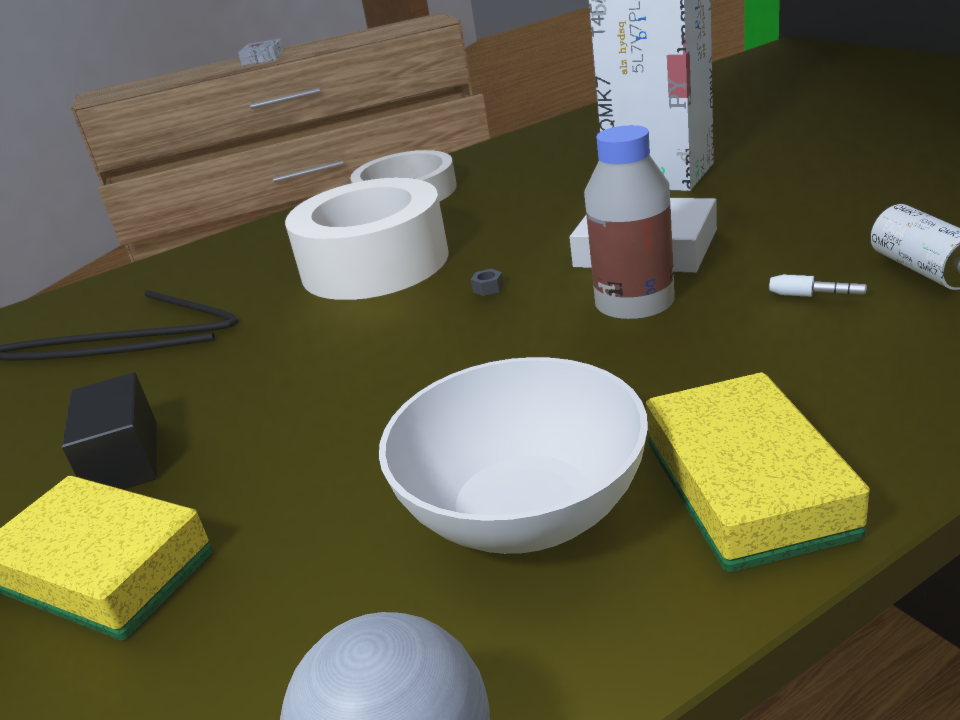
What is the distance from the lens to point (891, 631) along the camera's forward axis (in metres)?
1.27

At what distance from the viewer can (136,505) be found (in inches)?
16.21

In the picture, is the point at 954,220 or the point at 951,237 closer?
the point at 951,237

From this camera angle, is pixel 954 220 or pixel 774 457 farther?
pixel 954 220

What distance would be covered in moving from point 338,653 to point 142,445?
24.4 centimetres

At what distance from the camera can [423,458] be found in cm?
41.8

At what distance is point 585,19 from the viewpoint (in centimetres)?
536.6

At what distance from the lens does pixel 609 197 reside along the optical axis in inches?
20.04

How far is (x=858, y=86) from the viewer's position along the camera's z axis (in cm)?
86.6

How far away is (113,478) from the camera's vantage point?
46.7cm

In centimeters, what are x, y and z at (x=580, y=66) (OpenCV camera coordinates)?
(50.3, -147.0, 439.1)

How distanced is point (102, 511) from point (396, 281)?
0.906 feet

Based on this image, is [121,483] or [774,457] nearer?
[774,457]

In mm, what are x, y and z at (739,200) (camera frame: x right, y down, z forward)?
(199, -123, 674)

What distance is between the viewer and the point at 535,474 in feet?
1.39

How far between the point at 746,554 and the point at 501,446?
133 mm

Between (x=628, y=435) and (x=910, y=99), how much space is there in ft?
1.96

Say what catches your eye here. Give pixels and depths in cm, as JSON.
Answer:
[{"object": "bottle", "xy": [629, 227], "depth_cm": 51.3}, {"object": "bowl", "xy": [515, 452], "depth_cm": 43.6}]
